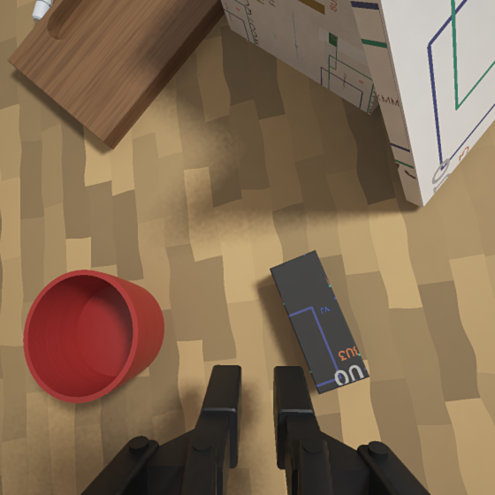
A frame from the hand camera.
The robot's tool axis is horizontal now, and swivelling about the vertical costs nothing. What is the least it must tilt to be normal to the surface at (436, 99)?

23 degrees

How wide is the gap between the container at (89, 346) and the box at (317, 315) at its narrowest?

0.060 m

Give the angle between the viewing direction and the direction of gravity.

15 degrees

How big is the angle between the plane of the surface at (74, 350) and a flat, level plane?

81 degrees

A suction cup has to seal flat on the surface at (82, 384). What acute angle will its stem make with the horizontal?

6 degrees

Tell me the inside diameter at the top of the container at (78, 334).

0.052 m

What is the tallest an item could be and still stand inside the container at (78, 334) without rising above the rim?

0.030 m

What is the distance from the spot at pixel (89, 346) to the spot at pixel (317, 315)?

0.120 m

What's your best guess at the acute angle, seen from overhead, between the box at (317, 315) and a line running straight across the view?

69 degrees

